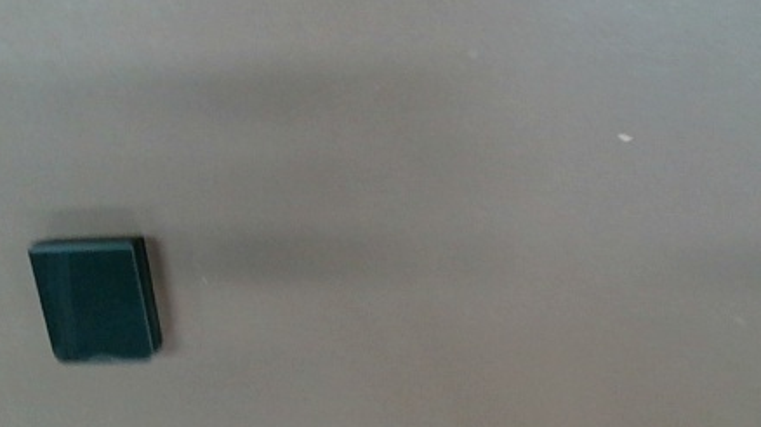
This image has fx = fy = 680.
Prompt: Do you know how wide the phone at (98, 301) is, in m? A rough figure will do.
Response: Probably around 0.08 m.

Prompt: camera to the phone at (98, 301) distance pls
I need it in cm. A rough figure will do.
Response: It's about 43 cm away.

